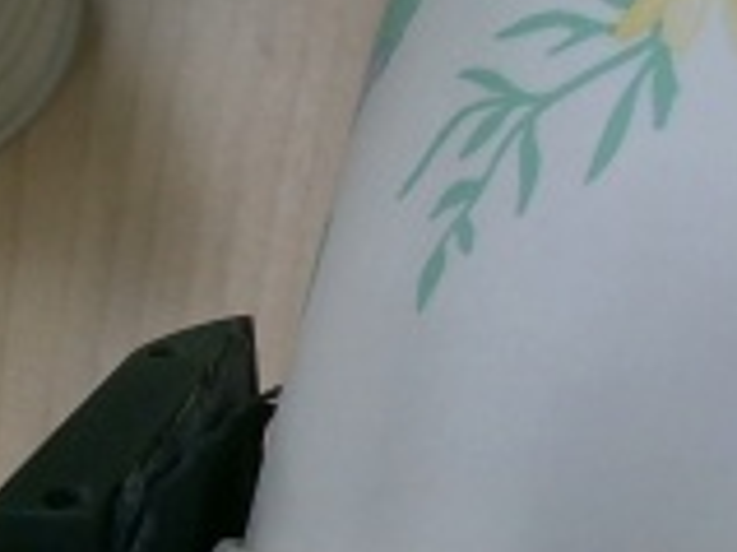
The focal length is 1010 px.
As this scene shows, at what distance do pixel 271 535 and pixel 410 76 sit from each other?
0.036m

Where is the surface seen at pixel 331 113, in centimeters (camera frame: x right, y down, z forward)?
(-0.6, -2.9, 19.0)

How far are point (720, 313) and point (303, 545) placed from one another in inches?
1.31

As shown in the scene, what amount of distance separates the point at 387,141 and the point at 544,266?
0.019 metres

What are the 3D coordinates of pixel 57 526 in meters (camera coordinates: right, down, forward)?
(-0.021, 0.017, 0.069)

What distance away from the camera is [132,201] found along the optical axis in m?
0.189

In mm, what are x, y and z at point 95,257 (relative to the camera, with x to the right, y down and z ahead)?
(-48, -3, 188)

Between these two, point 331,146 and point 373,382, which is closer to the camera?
point 373,382

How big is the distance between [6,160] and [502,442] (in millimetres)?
152

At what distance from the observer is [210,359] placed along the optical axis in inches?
3.59

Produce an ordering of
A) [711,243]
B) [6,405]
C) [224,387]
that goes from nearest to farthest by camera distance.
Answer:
1. [711,243]
2. [224,387]
3. [6,405]

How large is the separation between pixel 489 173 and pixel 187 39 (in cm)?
13.7

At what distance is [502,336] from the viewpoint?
6.5 centimetres

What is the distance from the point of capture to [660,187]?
64mm

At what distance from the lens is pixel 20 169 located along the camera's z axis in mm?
192

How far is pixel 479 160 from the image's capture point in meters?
0.071

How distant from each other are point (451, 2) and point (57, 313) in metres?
0.127

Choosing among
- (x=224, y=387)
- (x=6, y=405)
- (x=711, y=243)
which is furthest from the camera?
(x=6, y=405)

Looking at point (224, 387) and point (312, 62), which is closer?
point (224, 387)

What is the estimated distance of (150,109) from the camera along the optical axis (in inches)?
7.60

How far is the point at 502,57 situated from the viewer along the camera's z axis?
0.237 feet

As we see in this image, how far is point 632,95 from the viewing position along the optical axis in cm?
6.7

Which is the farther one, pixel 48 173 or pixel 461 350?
pixel 48 173
